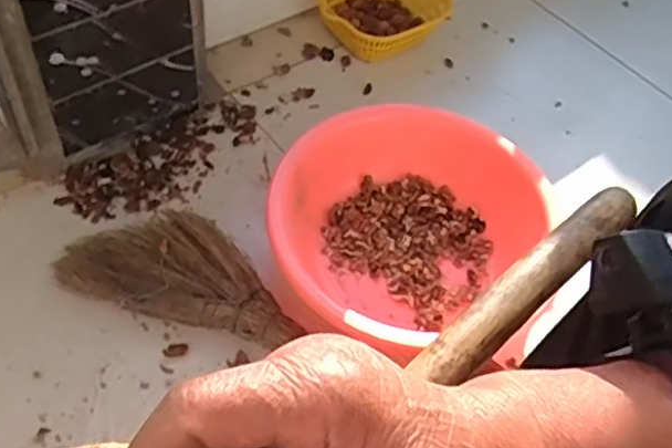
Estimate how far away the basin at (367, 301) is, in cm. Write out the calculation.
Opposite edges: (266, 229), (550, 229)
Actual size ~ 35.1 cm
Size in pixels = 550 - 266 = 284 px
Focal length ~ 700 px
Depth = focal length * actual size / size in pixels = 700 * 35.1 / 284 = 86.5 cm
